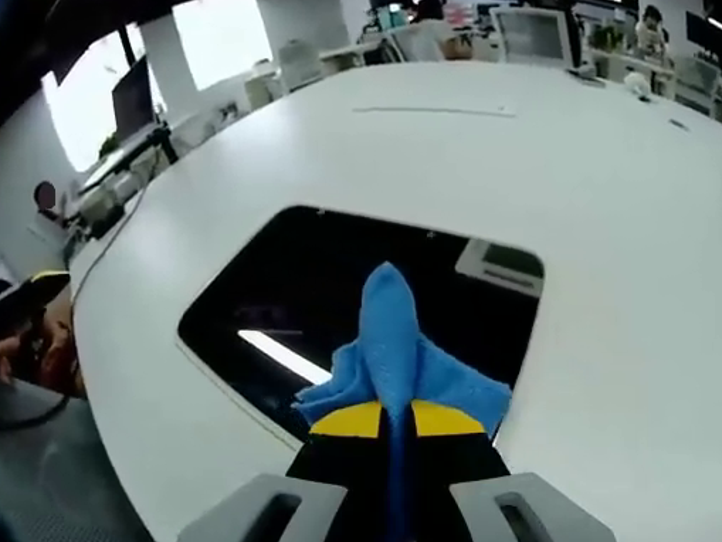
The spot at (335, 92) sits 69.2 cm from the camera.
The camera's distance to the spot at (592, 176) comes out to 22.1 cm.
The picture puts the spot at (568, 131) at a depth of 29.9 cm.
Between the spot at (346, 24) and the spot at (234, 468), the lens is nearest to the spot at (234, 468).
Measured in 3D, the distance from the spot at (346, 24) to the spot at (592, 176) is 697.2 cm.
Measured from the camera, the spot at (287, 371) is 15.5 cm away.
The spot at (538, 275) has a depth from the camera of 15.6 cm.
